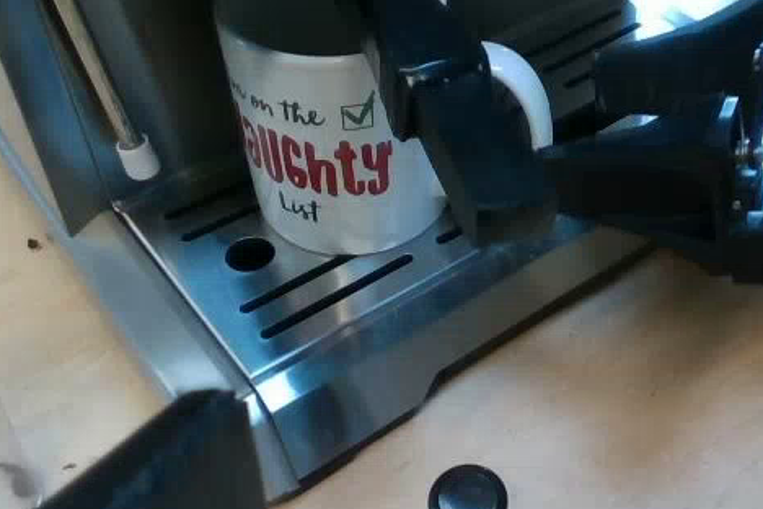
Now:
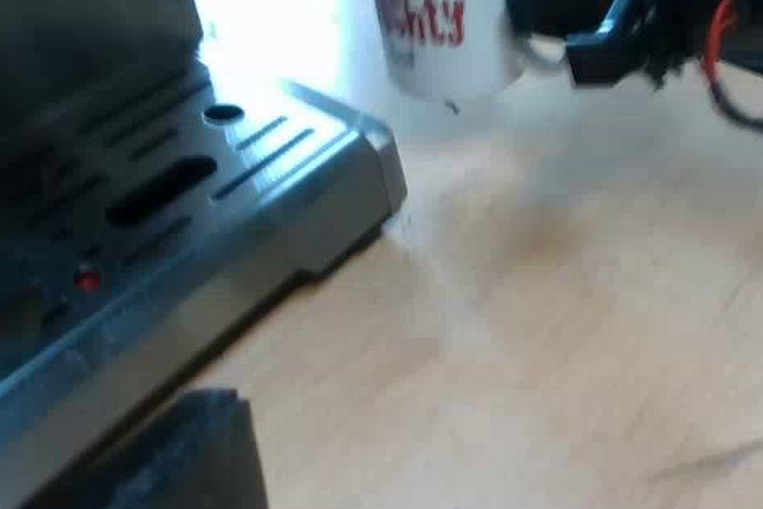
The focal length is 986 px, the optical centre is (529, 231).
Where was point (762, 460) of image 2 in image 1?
out of view
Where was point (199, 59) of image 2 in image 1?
[630, 2]
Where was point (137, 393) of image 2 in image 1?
[544, 299]
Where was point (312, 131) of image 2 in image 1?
hidden
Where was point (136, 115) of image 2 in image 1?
[573, 49]
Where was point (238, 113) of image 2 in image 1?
hidden
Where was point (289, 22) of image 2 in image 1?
out of view
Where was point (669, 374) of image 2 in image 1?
out of view
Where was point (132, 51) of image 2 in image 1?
out of view
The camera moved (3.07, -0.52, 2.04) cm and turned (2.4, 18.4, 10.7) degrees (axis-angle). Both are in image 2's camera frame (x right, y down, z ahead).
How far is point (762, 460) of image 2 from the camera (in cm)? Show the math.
Same point in image 1: out of view, so can't triangulate
Depth by eye ≈ 42.0 cm
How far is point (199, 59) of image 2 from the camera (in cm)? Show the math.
Same point in image 1: (630, 2)
Lens distortion: small
Without the rotation = (630, 2) rotated by (-2.4, -18.4, -10.7) degrees = (270, 55)
Disparity in x = 270 - 199 = 71 px
Pixels from centre = 270 - 529 = -259 px
Depth = (focal length · move right - pixels from centre · move ahead) / disparity = (986 · 3.07 - (-259) · 2.04) / 71 = (3027.02 - (-528.36)) / 71 = 3555.38 / 71 = 50.1 cm
